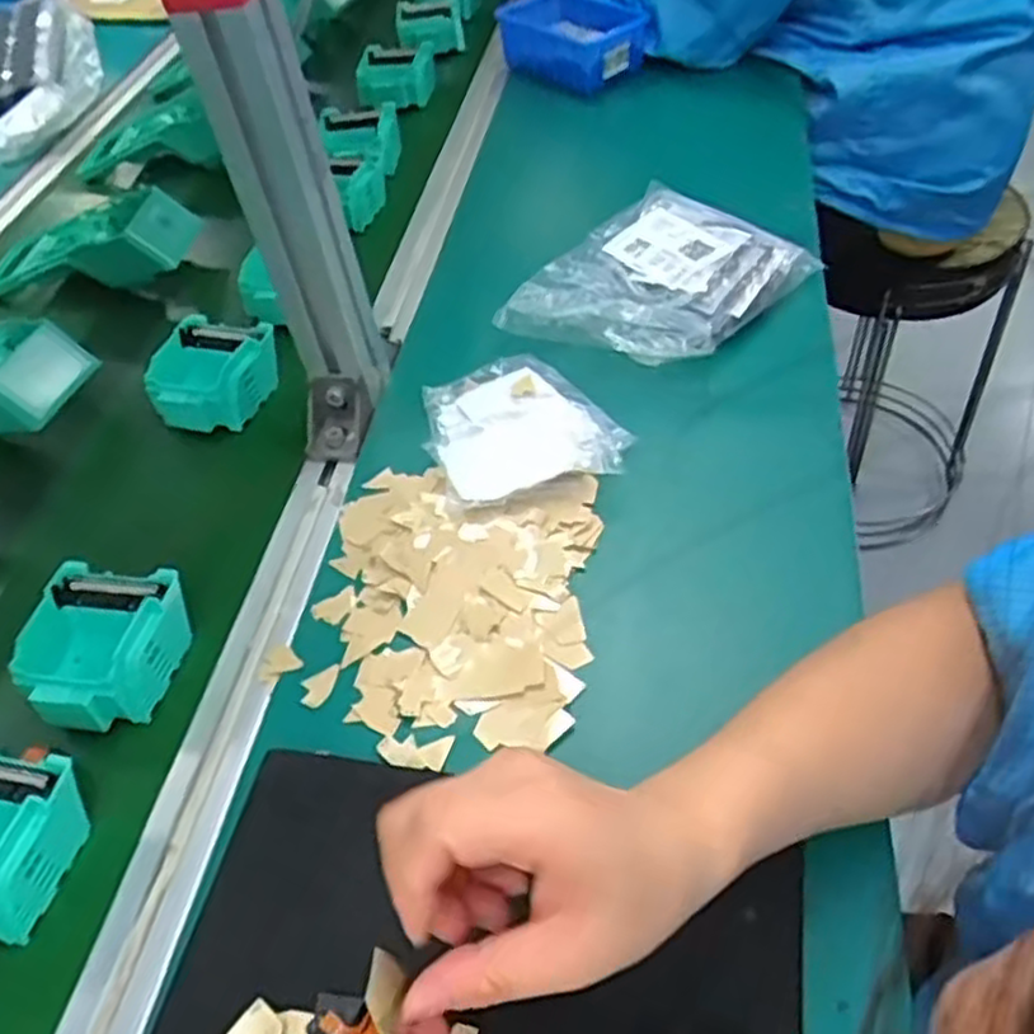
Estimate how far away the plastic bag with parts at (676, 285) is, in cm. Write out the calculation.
Opposite edges: (495, 324), (820, 262)
Actual size ~ 23.4 cm
Apparent size = sqrt((820 - 495)**2 + (324 - 262)**2) = 331 px
Focal length ~ 860 px
Distance = focal length * actual size / apparent size = 860 * 23.4 / 331 = 60.8 cm
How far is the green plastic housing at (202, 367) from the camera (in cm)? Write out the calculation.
Opposite edges: (144, 373), (278, 373)
Actual size ~ 9.5 cm
Apparent size = 278 - 144 = 134 px
Distance = focal length * actual size / apparent size = 860 * 9.5 / 134 = 61.0 cm
